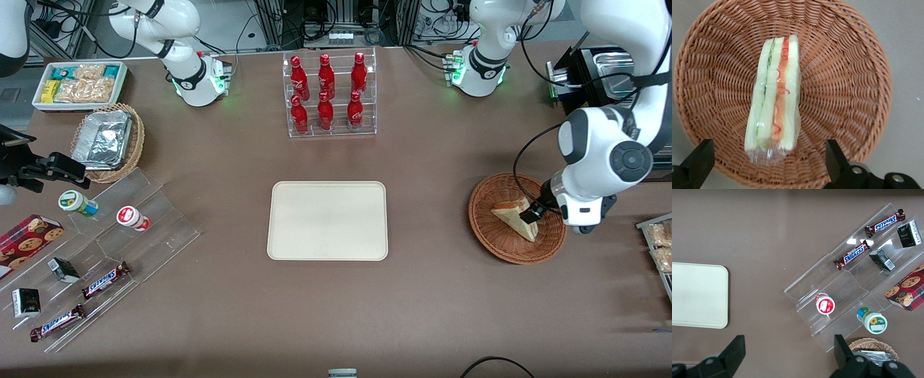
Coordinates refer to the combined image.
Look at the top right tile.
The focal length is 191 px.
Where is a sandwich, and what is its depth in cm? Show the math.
Position in the image: (773, 95)
Endpoints: (752, 95), (799, 103)
Size in the image = √((799 − 752)² + (103 − 95)²) = 48 px
Actual size ≈ 5.4 cm
Distance = focal length × actual size ÷ size in the image = 191 × 5.4 ÷ 48 = 21.5 cm
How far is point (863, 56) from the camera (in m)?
0.24
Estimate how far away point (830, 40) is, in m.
0.27
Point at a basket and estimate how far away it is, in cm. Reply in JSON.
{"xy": [715, 59], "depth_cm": 29.7}
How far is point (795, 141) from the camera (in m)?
0.20
